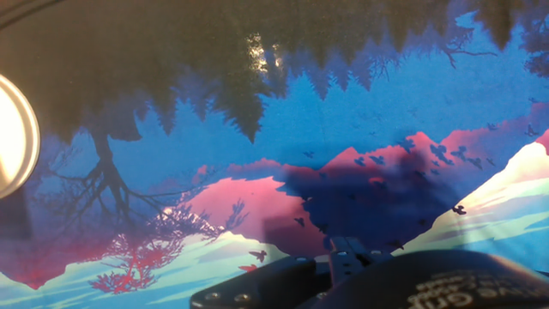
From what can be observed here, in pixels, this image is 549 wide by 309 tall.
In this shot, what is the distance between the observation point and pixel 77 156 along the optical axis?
16.37 inches

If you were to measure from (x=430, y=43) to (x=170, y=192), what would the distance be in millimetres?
319

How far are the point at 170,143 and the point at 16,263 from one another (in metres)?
0.219

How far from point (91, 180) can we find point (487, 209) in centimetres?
43.5

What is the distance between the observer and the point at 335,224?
16.99 inches

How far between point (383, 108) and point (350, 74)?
0.169ft

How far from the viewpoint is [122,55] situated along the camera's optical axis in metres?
0.404

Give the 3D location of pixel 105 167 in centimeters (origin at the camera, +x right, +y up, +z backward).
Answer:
(-18.8, -1.3, -41.8)

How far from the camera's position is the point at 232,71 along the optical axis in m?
0.408

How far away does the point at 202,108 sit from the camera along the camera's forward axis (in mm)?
412

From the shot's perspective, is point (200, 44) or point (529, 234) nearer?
point (200, 44)

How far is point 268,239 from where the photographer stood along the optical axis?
1.418 ft

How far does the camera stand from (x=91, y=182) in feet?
1.377

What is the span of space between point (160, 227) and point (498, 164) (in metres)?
0.377

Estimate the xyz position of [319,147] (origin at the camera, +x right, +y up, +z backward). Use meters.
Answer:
(0.043, 0.010, -0.419)

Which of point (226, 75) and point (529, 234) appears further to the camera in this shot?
point (529, 234)

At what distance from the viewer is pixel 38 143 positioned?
412 mm

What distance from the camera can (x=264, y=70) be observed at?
408 millimetres

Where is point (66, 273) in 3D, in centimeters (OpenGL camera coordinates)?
(-23.7, -13.0, -43.3)

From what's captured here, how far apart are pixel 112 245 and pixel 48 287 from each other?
8.9cm
